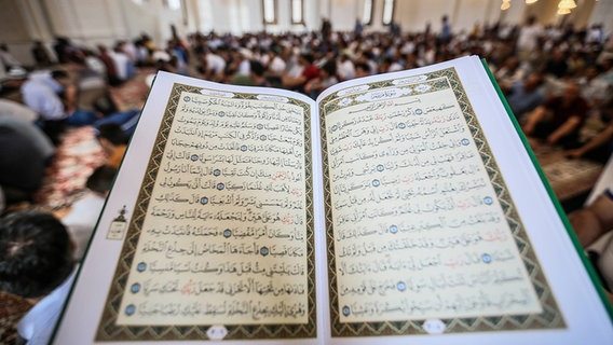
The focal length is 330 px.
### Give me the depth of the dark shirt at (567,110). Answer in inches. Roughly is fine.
138

